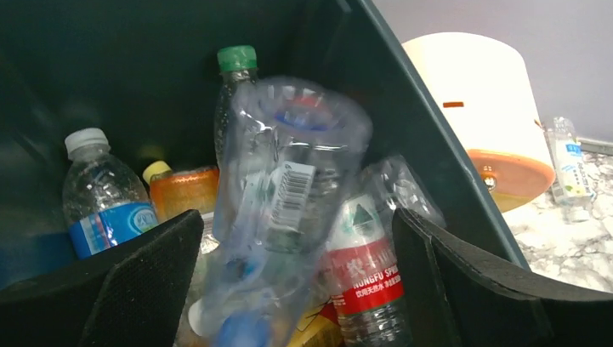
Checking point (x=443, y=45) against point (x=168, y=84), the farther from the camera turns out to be point (x=443, y=45).
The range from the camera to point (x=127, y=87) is 30 cm.
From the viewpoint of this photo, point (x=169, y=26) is 27 cm away.
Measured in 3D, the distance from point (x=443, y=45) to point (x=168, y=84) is 31 cm.
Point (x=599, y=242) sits 70 cm from the camera.
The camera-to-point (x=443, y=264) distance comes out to 10 cm.
